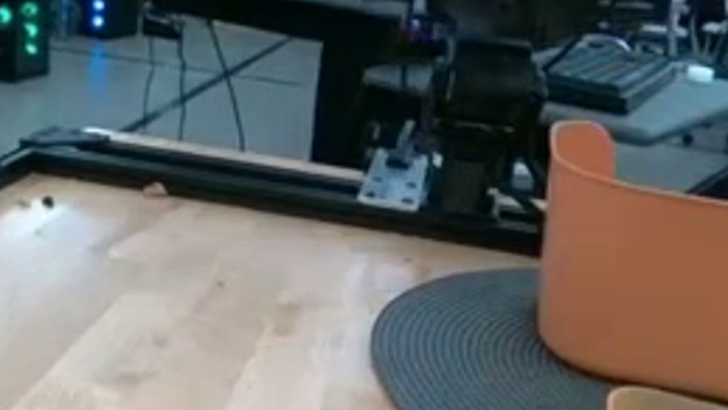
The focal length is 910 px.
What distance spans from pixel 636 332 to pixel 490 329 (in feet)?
0.307

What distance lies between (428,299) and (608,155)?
0.160 meters

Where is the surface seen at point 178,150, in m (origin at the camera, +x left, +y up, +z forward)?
(0.170, 0.049, 0.832)

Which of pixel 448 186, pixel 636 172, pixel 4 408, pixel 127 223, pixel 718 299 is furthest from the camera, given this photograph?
pixel 636 172

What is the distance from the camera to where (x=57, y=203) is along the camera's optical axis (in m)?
0.685

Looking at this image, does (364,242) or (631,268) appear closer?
(631,268)

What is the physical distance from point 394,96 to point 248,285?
1.800 ft

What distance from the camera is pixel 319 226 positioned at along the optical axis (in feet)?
2.357

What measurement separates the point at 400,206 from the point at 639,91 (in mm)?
475

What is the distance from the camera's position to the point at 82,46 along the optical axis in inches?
209.84

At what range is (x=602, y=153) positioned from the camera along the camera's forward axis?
2.074 ft

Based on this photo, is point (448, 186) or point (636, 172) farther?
point (636, 172)

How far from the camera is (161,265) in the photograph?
1.965 feet

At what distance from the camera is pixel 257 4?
3.942 feet

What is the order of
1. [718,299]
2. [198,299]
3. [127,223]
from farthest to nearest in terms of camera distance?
1. [127,223]
2. [198,299]
3. [718,299]

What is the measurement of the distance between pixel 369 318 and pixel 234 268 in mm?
109

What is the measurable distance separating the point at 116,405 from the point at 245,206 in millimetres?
328

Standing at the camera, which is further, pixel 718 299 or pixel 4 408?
pixel 718 299

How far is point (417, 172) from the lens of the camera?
82.7cm

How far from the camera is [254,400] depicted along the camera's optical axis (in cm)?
44.8

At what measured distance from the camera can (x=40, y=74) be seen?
176.56 inches

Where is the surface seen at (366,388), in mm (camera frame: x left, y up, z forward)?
(-1, -98, 477)

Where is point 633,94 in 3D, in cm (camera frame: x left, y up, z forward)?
(-30.2, 12.2, 106.9)
